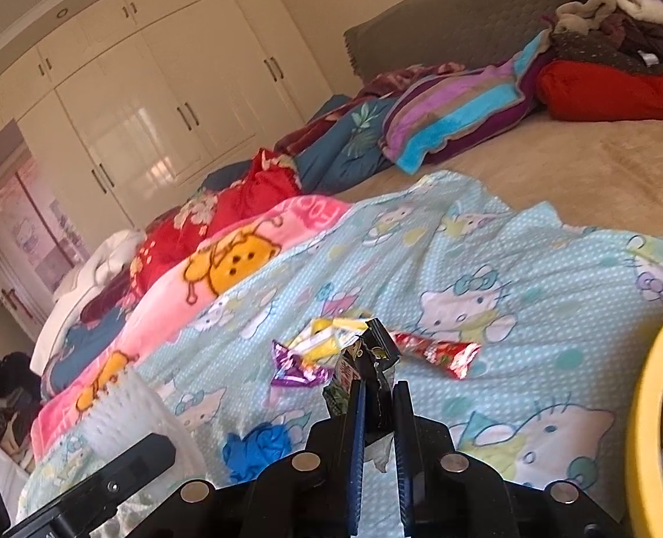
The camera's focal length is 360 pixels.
Question: Is it the case that the yellow bin at (644, 388) is closer to the camera than the dark snack packet at (367, 370)?
Answer: no

Question: Depth-wise, point (344, 71) or point (483, 301): which comes first?
Answer: point (483, 301)

Question: Please report the distance between the lens and point (283, 119). In centimetres, please. Digits only.
Answer: 283.0

Question: please estimate depth for point (190, 112)
In centimetres, please. Digits only.
Answer: 247.4

Question: Tell me the distance from the viewpoint to point (615, 257). In centimetres, please. Digits only.
Answer: 25.3

Question: Looking at this photo, what's the depth of point (108, 450)? In centimetres, please. Digits only.
Answer: 14.5

Question: Work out how far point (413, 498) is from the camera's viewpoint. In centimetres, please. Digits only.
Answer: 6.2

Question: how far apart the yellow bin at (644, 388) and the dark snack packet at (367, 370)
In centimetres, please. Digits only.
Answer: 16.8

